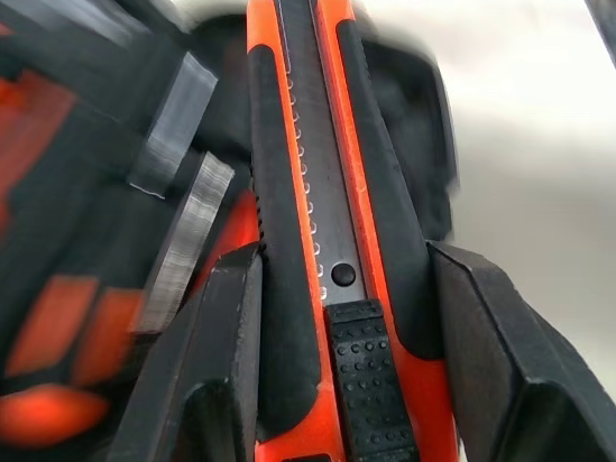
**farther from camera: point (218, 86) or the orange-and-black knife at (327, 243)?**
point (218, 86)

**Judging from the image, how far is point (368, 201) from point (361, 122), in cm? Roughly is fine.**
~2 centimetres

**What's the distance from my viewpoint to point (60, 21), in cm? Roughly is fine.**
~16 centimetres

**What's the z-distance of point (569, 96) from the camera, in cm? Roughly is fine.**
~23 centimetres

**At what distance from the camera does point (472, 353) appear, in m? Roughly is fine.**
~0.07 metres

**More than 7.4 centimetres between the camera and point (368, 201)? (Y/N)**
Y

